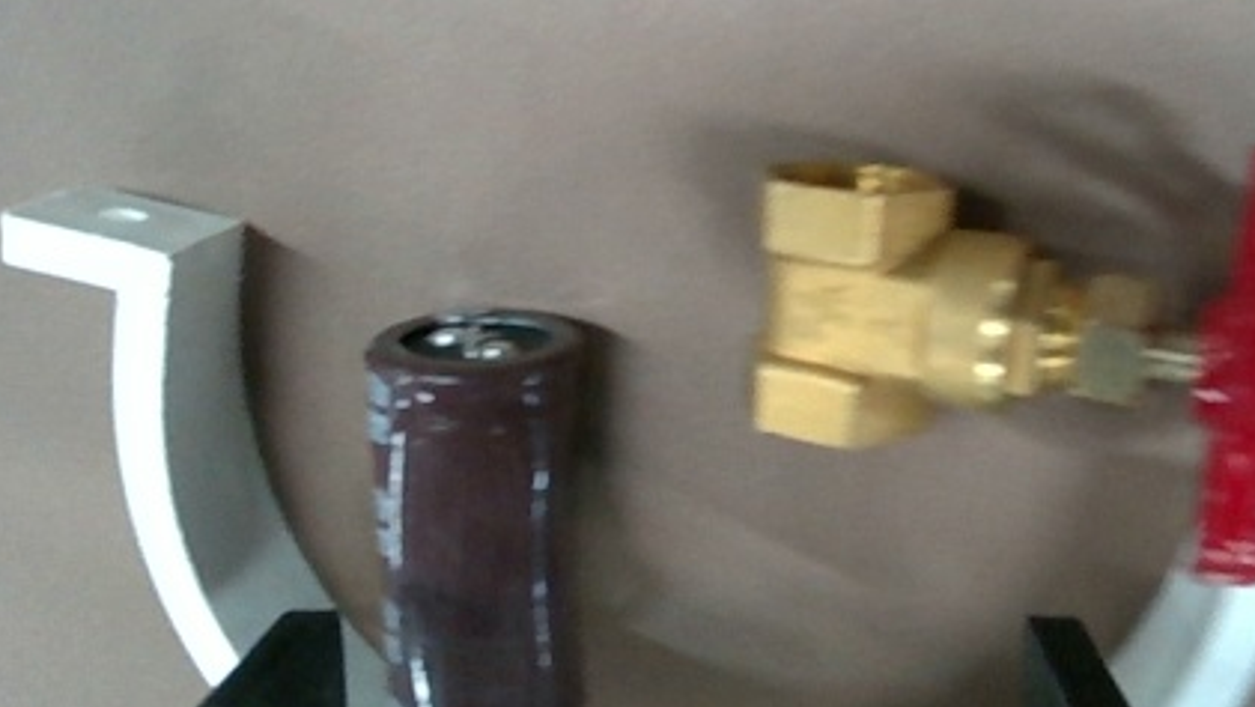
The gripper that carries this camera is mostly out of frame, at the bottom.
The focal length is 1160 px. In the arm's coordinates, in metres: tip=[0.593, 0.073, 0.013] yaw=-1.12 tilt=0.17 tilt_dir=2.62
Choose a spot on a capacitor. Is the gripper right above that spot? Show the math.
Capacitor: pixel (481, 532)
Spot straight below the gripper: (708, 608)
Error right in the image ≈ -0.026 m
Error up in the image ≈ 0.024 m
Image right, in the arm's axes = (cos(yaw), sin(yaw)) = (cos(-1.12), sin(-1.12)) = (0.436, -0.900)
Image up, in the arm's axes = (-sin(yaw), cos(yaw)) = (0.900, 0.436)
Move = error right × image right + error up × image up = -0.026 × (0.436, -0.900) + 0.024 × (0.900, 0.436) = (0.010, 0.034) m
New position = tip + move = (0.593, 0.073) + (0.010, 0.034) = (0.603, 0.107) m
Length of the move = √(0.010² + 0.034²) = 0.035 m
Lined up (within 0.02 m)? 0.035 ≥ 0.02, so no
